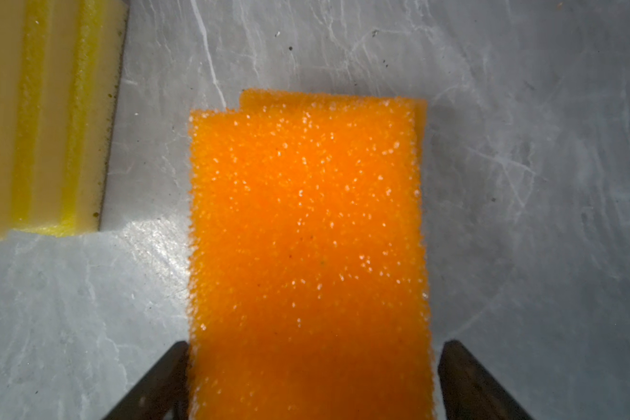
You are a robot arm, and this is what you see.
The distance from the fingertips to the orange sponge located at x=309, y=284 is 24 mm.
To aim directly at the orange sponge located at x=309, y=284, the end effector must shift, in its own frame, up.
